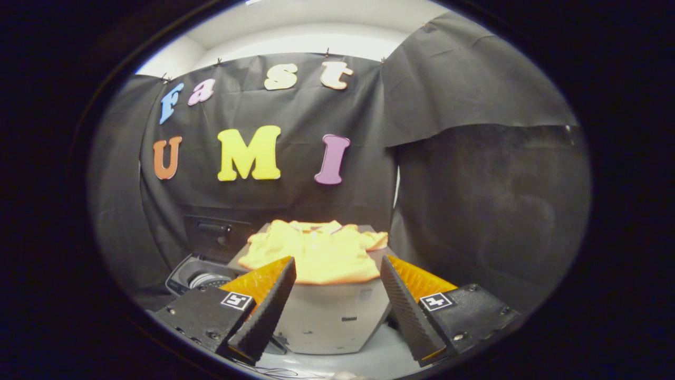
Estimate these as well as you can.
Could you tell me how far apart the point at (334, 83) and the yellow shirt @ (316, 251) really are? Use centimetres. 94.1
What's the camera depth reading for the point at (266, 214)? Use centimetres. 84.7
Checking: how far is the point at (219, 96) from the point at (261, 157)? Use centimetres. 55.8
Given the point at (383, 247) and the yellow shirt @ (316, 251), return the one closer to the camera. yellow shirt @ (316, 251)
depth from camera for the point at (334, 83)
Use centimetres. 76.1
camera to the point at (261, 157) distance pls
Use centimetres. 77.6
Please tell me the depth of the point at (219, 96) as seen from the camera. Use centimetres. 62.4
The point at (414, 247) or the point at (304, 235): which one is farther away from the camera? point at (414, 247)
